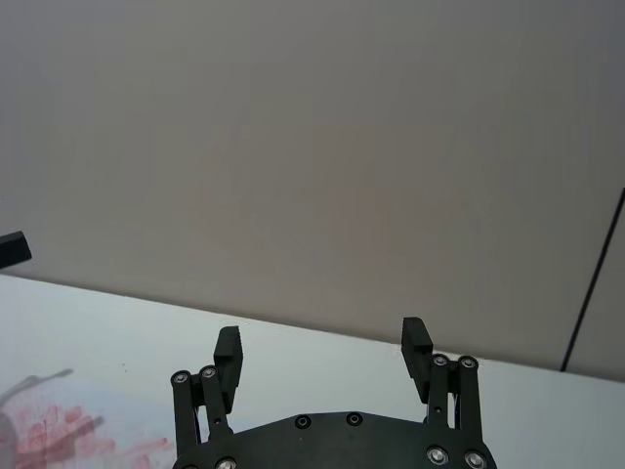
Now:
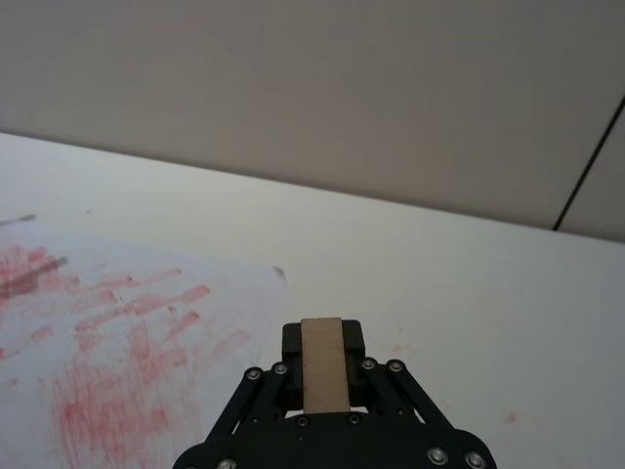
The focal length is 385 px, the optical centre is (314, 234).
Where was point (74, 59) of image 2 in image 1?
[122, 223]
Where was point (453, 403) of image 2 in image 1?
out of view
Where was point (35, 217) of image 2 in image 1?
[72, 372]
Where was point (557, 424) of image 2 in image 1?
out of view
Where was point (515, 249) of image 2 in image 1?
[527, 394]
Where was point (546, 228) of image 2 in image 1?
[554, 369]
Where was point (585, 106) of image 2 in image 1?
[568, 265]
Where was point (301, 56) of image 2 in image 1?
[321, 225]
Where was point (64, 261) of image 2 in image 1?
[101, 421]
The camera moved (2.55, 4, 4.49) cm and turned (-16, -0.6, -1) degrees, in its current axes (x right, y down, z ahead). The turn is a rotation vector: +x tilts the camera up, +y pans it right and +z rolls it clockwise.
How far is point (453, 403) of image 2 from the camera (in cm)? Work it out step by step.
In image 1: out of view, so can't triangulate
Estimated depth ≈ 24.7 cm
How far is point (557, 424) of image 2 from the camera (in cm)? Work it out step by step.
In image 1: out of view, so can't triangulate
Estimated depth ≈ 24.1 cm
